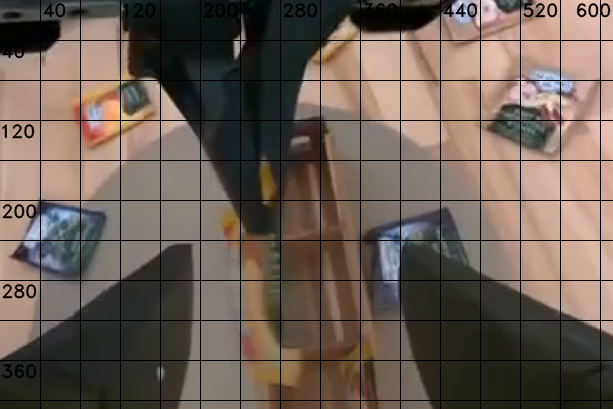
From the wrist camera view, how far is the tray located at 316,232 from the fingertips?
27.8 centimeters
